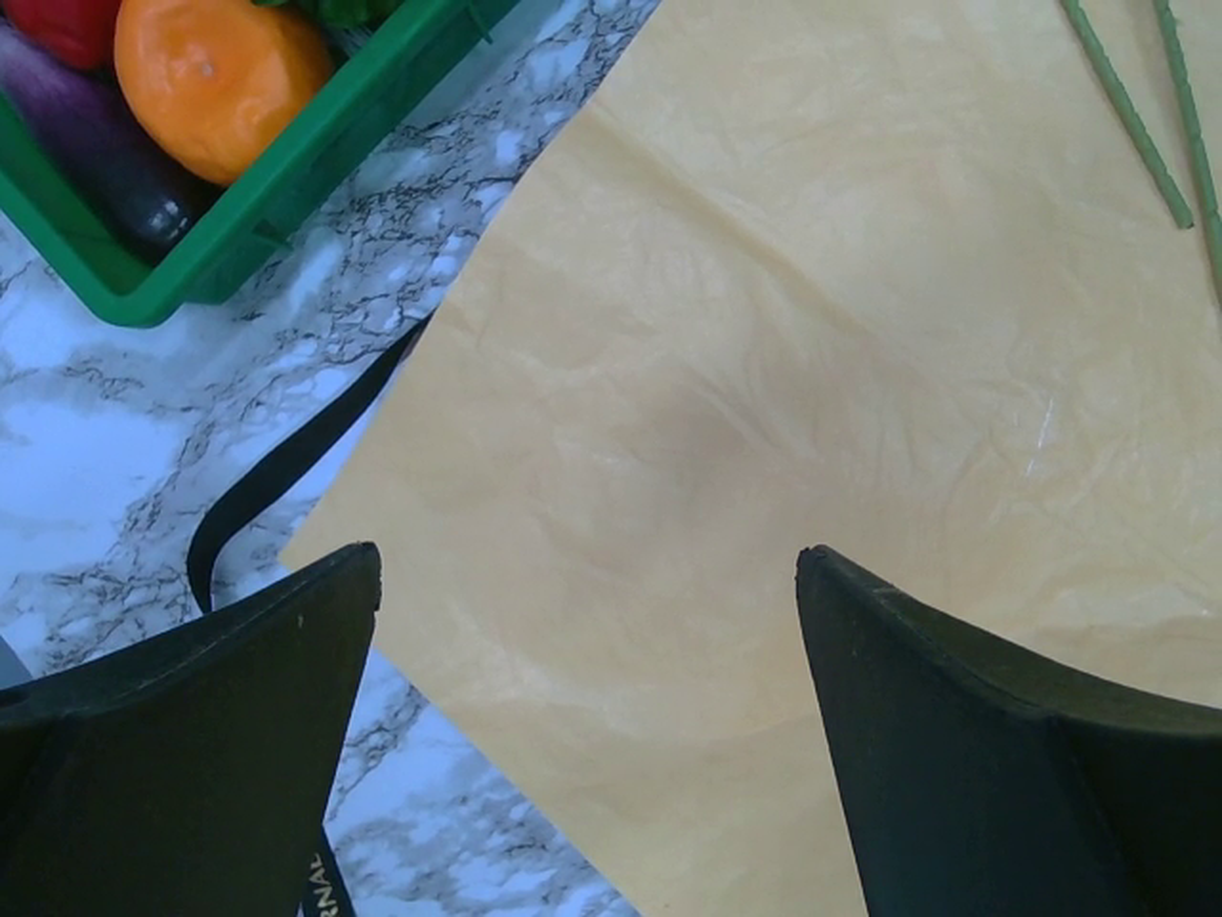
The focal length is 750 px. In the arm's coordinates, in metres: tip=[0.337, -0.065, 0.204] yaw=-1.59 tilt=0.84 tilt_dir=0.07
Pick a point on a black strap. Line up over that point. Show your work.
Black strap: at (281, 457)
Going straight down, the gripper lands at: (644, 494)
Offset right in the image ~ -0.169 m
Offset up in the image ~ 0.016 m
Image right, in the arm's axes = (cos(yaw), sin(yaw)) = (cos(-1.59), sin(-1.59)) = (-0.019, -1.000)
Image up, in the arm's axes = (-sin(yaw), cos(yaw)) = (1.000, -0.019)
Move = offset right * image right + offset up * image up = -0.169 * (-0.019, -1.000) + 0.016 * (1.000, -0.019) = (0.019, 0.169) m
New position = tip + move = (0.337, -0.065) + (0.019, 0.169) = (0.356, 0.104) m
Length of the move = sqrt(0.019**2 + 0.169**2) = 0.170 m
Lined up before the move (within 0.02 m)? 0.170 >= 0.02, so no
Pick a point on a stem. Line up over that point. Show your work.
Stem: at (1093, 46)
Going straight down, the gripper lands at: (644, 494)
Offset right in the image ~ 0.182 m
Offset up in the image ~ 0.181 m
Image right, in the arm's axes = (cos(yaw), sin(yaw)) = (cos(-1.59), sin(-1.59)) = (-0.019, -1.000)
Image up, in the arm's axes = (-sin(yaw), cos(yaw)) = (1.000, -0.019)
Move = offset right * image right + offset up * image up = 0.182 * (-0.019, -1.000) + 0.181 * (1.000, -0.019) = (0.178, -0.185) m
New position = tip + move = (0.337, -0.065) + (0.178, -0.185) = (0.515, -0.250) m
Length of the move = sqrt(0.178**2 + (-0.185)**2) = 0.257 m
Lined up before the move (within 0.02 m)? 0.257 >= 0.02, so no
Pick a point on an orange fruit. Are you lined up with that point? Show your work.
Orange fruit: at (218, 75)
Going straight down, the gripper lands at: (644, 494)
Offset right in the image ~ -0.156 m
Offset up in the image ~ 0.161 m
Image right, in the arm's axes = (cos(yaw), sin(yaw)) = (cos(-1.59), sin(-1.59)) = (-0.019, -1.000)
Image up, in the arm's axes = (-sin(yaw), cos(yaw)) = (1.000, -0.019)
Move = offset right * image right + offset up * image up = -0.156 * (-0.019, -1.000) + 0.161 * (1.000, -0.019) = (0.164, 0.153) m
New position = tip + move = (0.337, -0.065) + (0.164, 0.153) = (0.501, 0.088) m
Length of the move = sqrt(0.164**2 + 0.153**2) = 0.224 m
Lined up (within 0.02 m)? 0.224 >= 0.02, so no
